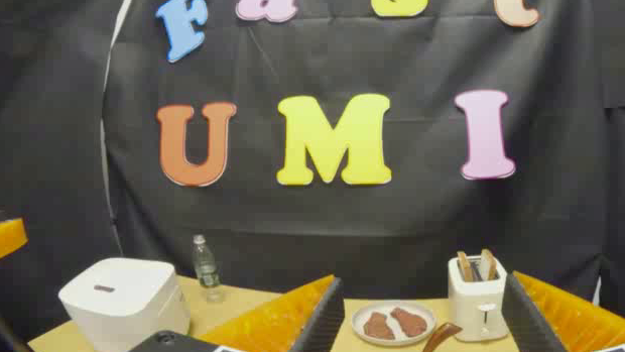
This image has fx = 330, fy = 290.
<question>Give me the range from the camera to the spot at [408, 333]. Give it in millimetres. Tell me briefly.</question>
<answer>It's 667 mm away.</answer>
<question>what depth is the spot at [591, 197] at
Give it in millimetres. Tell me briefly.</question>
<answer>I'd say 743 mm.</answer>
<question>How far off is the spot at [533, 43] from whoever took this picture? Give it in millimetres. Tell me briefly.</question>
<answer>Somewhere near 775 mm.</answer>
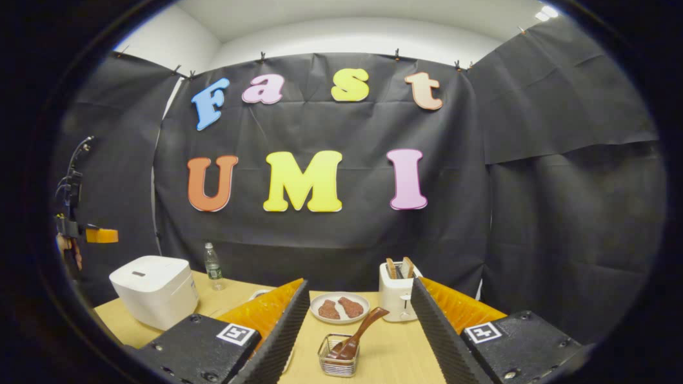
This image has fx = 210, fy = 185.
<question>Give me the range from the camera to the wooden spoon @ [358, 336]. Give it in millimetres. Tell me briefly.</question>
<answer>It's 314 mm away.</answer>
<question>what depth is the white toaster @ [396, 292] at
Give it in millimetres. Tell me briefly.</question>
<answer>I'd say 512 mm.</answer>
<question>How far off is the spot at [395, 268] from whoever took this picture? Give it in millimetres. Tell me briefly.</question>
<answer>Somewhere near 651 mm.</answer>
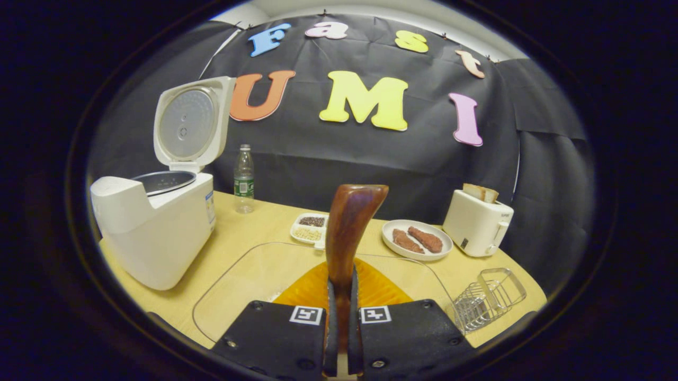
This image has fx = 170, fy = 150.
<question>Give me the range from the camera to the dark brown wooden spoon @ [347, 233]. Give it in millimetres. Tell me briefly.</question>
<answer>It's 87 mm away.</answer>
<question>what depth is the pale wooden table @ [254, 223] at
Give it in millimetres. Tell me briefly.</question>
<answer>I'd say 434 mm.</answer>
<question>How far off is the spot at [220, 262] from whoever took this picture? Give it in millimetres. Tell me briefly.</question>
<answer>Somewhere near 241 mm.</answer>
